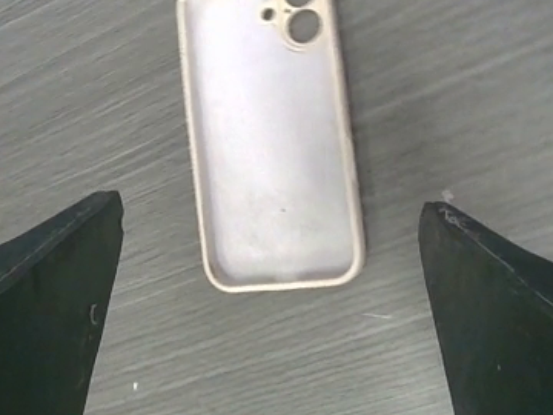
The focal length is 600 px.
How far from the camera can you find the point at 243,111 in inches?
11.11

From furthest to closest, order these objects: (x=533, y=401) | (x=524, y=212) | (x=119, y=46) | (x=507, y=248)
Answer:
(x=119, y=46)
(x=524, y=212)
(x=507, y=248)
(x=533, y=401)

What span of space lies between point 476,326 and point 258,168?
180 mm

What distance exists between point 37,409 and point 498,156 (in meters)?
0.202

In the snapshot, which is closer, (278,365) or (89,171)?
(278,365)

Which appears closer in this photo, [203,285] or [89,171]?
[203,285]

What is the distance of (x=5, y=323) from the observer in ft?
0.300

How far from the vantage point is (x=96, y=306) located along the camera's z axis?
13.6 centimetres

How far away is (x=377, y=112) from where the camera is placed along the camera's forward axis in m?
0.264

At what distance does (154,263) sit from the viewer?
306 millimetres

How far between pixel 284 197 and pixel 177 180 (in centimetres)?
5.8

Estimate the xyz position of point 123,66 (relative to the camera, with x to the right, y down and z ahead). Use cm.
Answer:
(-8.0, -7.3, 30.8)

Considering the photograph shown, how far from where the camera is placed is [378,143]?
0.867 ft

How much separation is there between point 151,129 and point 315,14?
3.97 inches

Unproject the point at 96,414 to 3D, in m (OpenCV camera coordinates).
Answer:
(-0.093, 0.105, 0.321)

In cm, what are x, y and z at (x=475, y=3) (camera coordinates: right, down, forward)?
(8.5, -8.6, 24.7)

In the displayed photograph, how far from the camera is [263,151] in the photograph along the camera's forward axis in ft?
0.918

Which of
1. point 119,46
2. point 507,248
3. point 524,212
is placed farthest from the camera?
point 119,46

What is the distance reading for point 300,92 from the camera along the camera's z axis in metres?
0.272

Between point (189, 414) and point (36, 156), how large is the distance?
15.9cm

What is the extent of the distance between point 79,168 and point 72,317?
214 millimetres

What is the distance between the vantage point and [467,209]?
0.253m

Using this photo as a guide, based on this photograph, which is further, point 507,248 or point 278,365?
point 278,365
